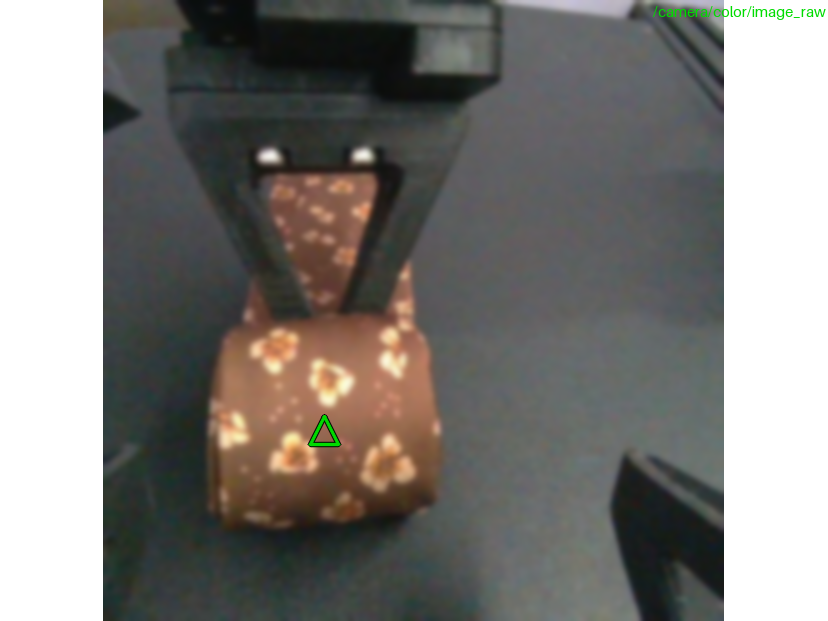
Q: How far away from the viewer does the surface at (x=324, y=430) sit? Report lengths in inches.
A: 4.2
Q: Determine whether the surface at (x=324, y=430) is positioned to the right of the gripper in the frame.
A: No.
